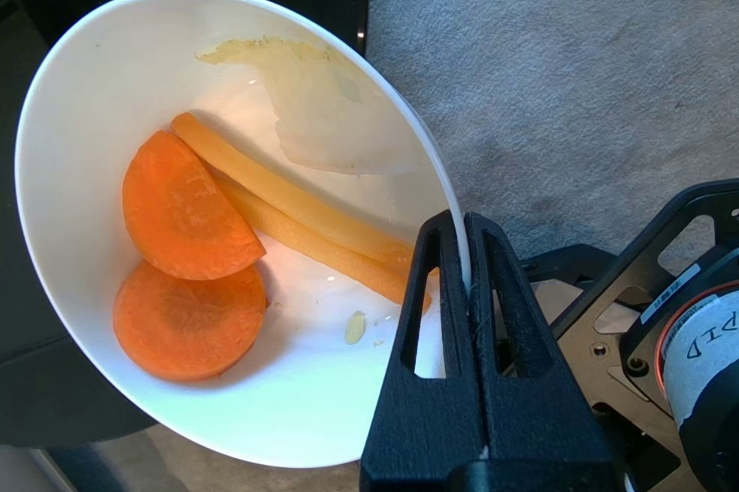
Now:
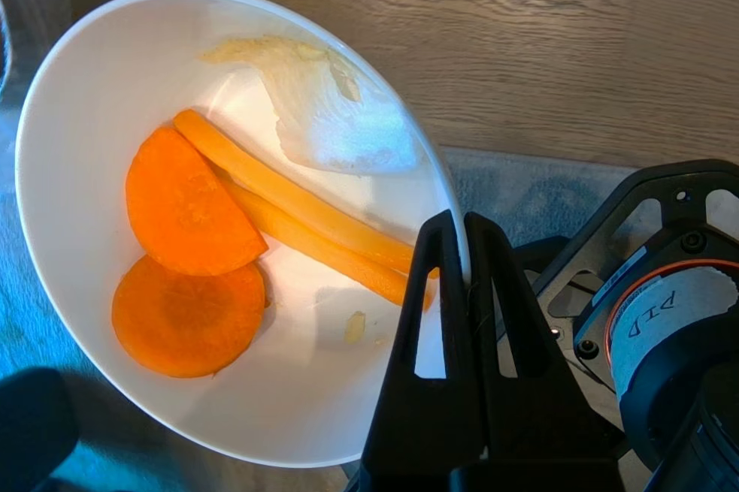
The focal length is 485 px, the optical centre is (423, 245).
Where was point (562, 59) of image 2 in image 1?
out of view
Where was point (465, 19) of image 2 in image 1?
[666, 61]
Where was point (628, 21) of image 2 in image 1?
out of view
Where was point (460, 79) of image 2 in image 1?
[647, 122]
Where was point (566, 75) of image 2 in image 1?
out of view
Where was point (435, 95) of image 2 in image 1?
[618, 136]
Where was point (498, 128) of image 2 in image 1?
[680, 172]
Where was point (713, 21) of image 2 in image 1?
out of view
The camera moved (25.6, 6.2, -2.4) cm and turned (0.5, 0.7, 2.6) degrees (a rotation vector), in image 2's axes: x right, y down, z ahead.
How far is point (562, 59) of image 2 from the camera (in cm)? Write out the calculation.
Match in image 1: out of view, so can't triangulate
Depth by eye ≈ 70.3 cm
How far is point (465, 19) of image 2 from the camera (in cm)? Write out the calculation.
Match in image 1: (666, 61)
Lens distortion: small
Without the rotation = (666, 61) rotated by (-0.5, -0.7, -2.6) degrees = (649, 56)
Parallax in x = 649 - 465 = 184 px
Pixels from centre = 649 - 423 = 226 px
Depth = (focal length * move right - pixels from centre * move ahead) / parallax = (485 * 25.6 - 226 * (-2.4)) / 184 = (12416 - (-542.4)) / 184 = 12958.4 / 184 = 70.4 cm
